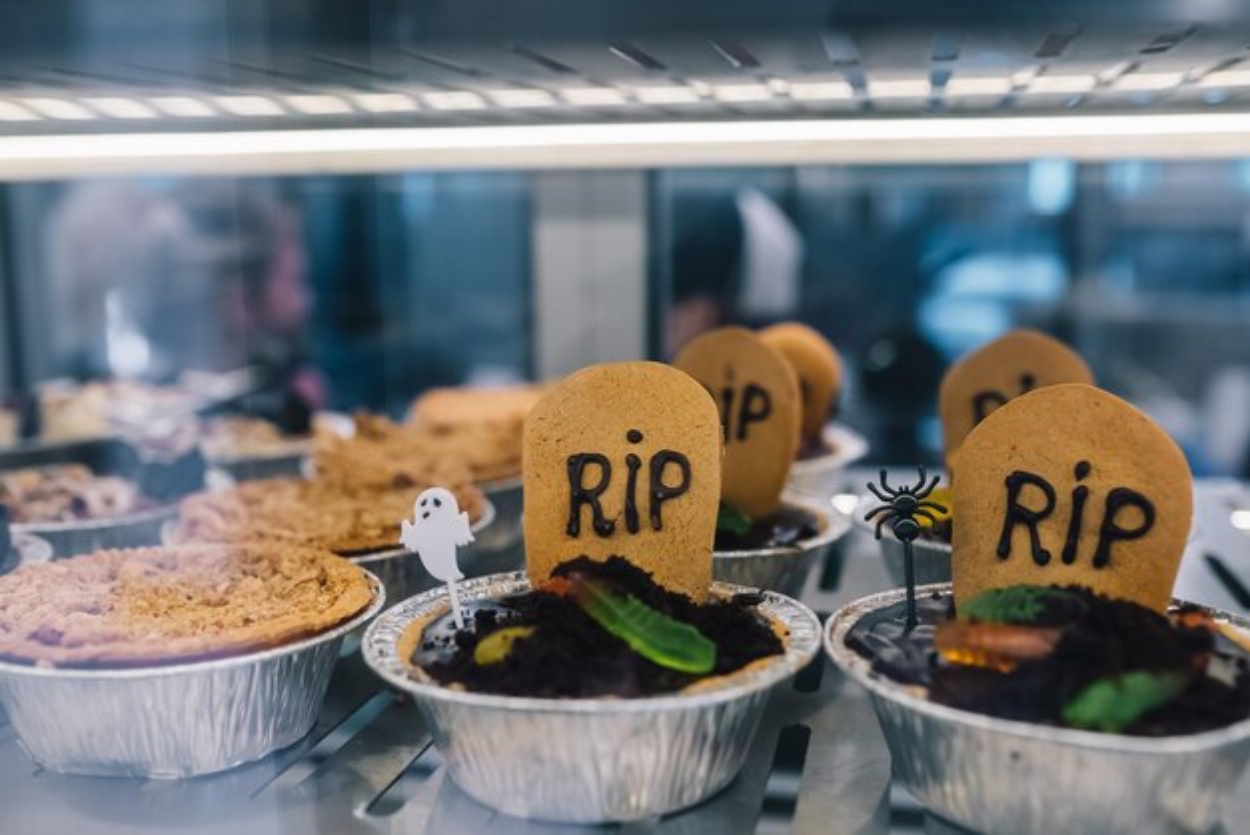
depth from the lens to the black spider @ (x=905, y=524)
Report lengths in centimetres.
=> about 48.9 centimetres
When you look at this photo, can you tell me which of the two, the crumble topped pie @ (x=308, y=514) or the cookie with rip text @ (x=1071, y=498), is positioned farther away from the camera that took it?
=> the crumble topped pie
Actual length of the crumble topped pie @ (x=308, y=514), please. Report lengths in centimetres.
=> about 10.6 centimetres
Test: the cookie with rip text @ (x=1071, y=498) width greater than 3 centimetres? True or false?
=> true
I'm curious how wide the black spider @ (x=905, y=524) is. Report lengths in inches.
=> about 0.9 inches
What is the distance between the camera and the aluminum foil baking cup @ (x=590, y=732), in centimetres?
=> about 44.7 centimetres
